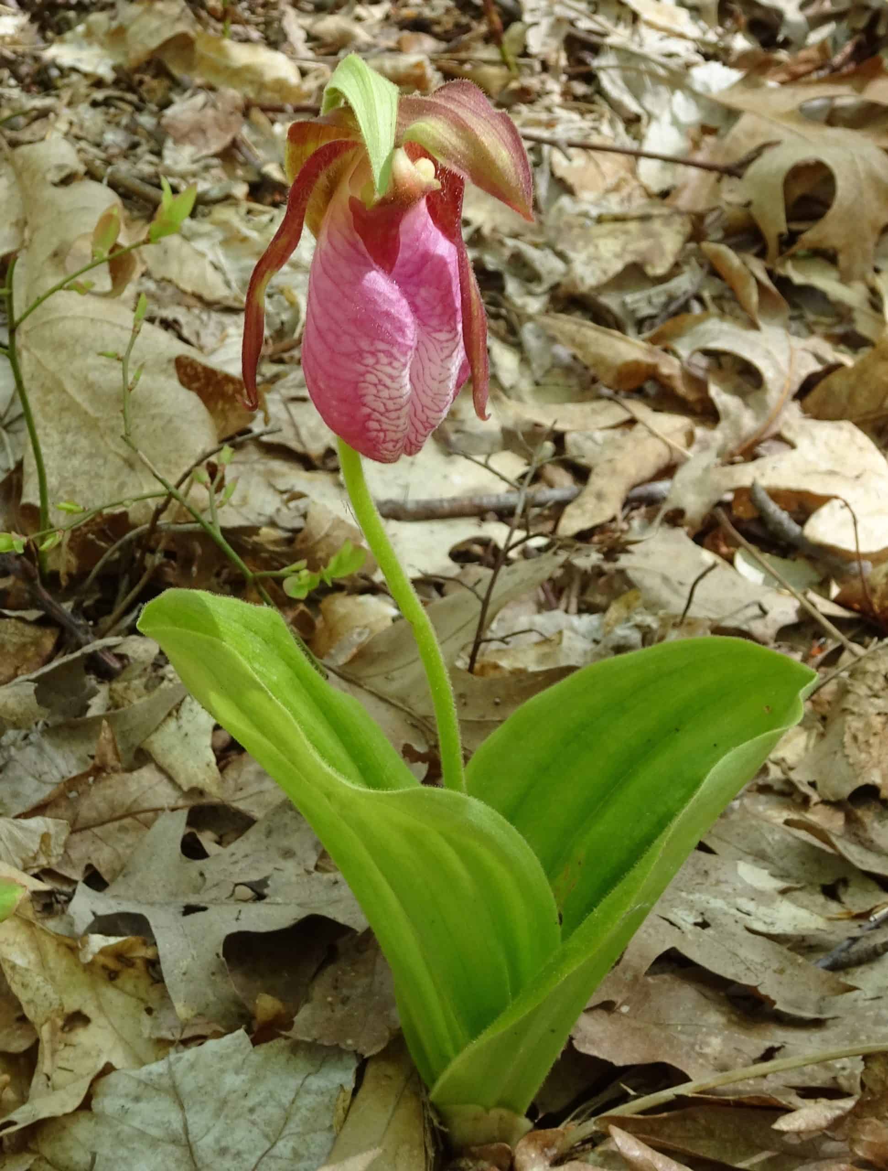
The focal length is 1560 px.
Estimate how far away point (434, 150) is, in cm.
26.7
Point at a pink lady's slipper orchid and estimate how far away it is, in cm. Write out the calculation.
Location: (391, 261)
Opposite edges: (360, 451), (420, 99)
Apparent span = sqrt((420 - 360)^2 + (451 - 99)^2) = 357 px
Actual span: about 6.2 cm
Depth = focal length * actual span / apparent span = 1560 * 6.2 / 357 = 27.1 cm
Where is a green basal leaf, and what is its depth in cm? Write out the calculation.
Location: (375, 822)
Opposite edges: (185, 590), (512, 994)
Apparent span = sqrt((512 - 185)^2 + (994 - 590)^2) = 520 px
Actual span: about 9.9 cm
Depth = focal length * actual span / apparent span = 1560 * 9.9 / 520 = 29.7 cm
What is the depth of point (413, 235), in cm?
27.3
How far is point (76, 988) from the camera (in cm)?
34.5
